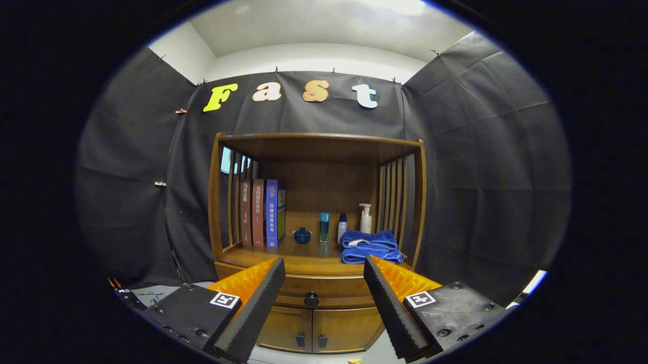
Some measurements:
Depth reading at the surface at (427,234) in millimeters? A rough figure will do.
896

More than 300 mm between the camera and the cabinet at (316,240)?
yes

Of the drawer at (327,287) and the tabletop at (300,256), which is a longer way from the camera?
tabletop

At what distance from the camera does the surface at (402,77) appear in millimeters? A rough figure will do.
1307

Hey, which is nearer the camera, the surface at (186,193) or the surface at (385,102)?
surface at (186,193)

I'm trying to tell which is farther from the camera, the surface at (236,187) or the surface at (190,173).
surface at (190,173)

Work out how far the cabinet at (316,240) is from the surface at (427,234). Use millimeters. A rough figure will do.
734

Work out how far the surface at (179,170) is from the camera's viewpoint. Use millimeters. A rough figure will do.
995

